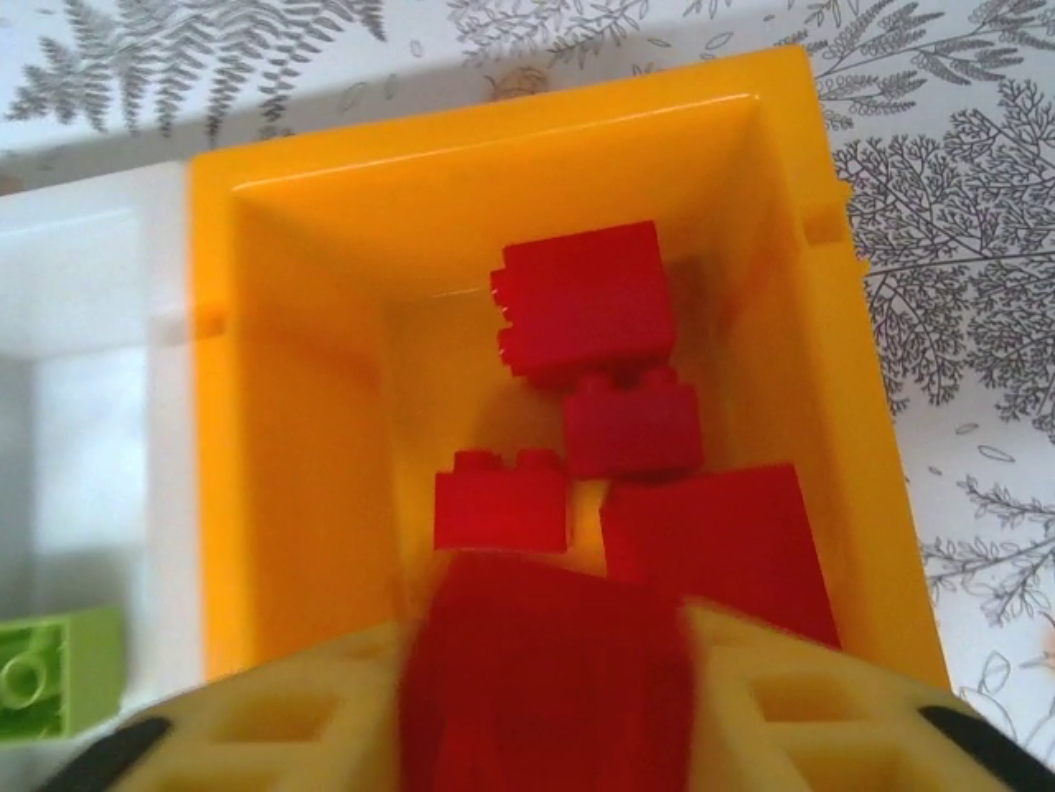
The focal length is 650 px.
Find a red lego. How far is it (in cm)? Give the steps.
Position in the image: (584, 297)
Edge pixels: (509, 320), (668, 292)
Span in pixels = √((668 - 509)² + (320 - 292)²) = 161 px
Physical span ≈ 3.9 cm
Depth = focal length × physical span / span in pixels = 650 × 3.9 / 161 = 15.7 cm
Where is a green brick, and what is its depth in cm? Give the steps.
Position in the image: (60, 660)
Edge pixels: (55, 616), (65, 736)
Span in pixels = √((65 - 55)² + (736 - 616)²) = 120 px
Physical span ≈ 3.1 cm
Depth = focal length × physical span / span in pixels = 650 × 3.1 / 120 = 16.8 cm
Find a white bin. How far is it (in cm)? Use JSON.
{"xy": [96, 419], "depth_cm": 20.5}
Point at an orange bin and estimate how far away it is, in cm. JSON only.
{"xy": [350, 246], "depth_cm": 14.7}
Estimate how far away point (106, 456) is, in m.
0.20
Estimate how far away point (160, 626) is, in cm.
11.5
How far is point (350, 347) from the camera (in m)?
0.17
